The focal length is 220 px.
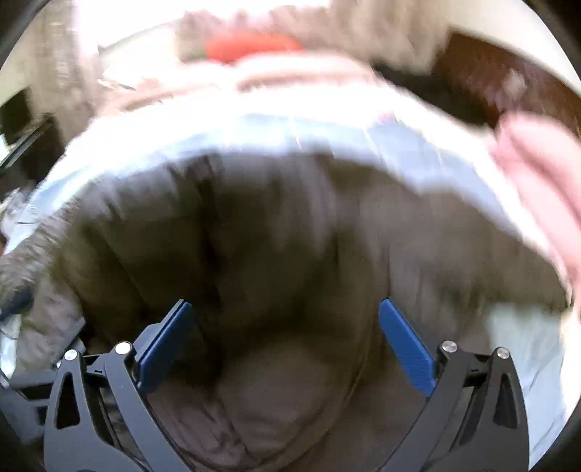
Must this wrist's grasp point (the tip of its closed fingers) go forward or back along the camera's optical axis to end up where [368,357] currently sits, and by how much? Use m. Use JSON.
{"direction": "forward", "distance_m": 0.029}

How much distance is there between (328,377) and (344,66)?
3.505ft

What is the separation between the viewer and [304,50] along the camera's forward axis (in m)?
0.87

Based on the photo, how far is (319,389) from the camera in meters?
0.14

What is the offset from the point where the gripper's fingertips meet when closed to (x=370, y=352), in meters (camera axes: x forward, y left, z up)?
(0.031, -0.068, -0.059)

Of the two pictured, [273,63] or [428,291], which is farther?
[273,63]

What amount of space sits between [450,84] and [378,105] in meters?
0.43

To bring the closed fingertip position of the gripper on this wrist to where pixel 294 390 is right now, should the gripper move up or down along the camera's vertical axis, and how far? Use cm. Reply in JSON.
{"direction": "down", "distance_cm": 8.2}

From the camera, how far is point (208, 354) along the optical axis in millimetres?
160

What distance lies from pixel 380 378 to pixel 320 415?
0.06 meters

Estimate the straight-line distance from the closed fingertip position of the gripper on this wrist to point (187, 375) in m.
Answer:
0.12

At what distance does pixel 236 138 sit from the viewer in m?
0.43

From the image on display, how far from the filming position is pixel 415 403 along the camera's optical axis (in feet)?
0.42

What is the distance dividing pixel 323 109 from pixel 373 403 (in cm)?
62.5

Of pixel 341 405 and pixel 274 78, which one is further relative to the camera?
pixel 274 78

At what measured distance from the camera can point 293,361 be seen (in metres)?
0.16

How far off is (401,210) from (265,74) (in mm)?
725

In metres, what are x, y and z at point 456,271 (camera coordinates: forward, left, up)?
(0.179, -0.173, -0.035)

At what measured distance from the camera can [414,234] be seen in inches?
8.82

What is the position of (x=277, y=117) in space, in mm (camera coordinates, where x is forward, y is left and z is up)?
(482, 23, 289)

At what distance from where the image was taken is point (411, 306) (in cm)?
17.6

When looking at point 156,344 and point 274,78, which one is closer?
point 156,344

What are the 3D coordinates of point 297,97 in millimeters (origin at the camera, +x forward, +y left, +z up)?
(596, -30, 434)

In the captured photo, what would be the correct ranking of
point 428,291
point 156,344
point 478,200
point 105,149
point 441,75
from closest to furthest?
point 156,344 < point 428,291 < point 478,200 < point 105,149 < point 441,75

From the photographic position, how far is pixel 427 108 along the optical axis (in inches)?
24.47

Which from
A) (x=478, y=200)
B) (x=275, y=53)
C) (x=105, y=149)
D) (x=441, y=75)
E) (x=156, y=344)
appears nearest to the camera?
(x=156, y=344)

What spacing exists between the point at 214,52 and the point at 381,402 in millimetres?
1267
